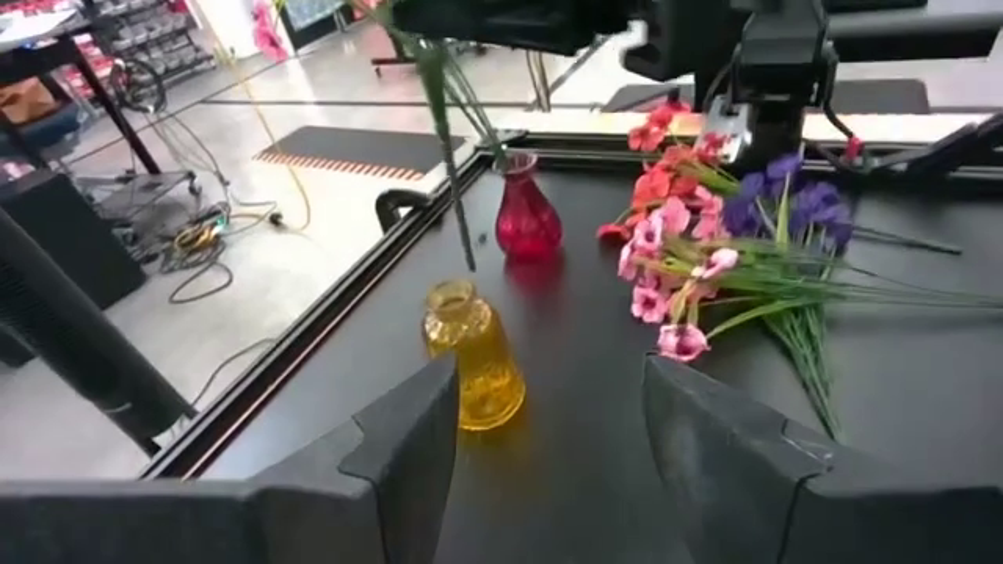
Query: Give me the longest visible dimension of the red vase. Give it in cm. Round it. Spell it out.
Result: Eleven centimetres.
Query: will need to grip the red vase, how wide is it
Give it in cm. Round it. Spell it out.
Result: Five centimetres.
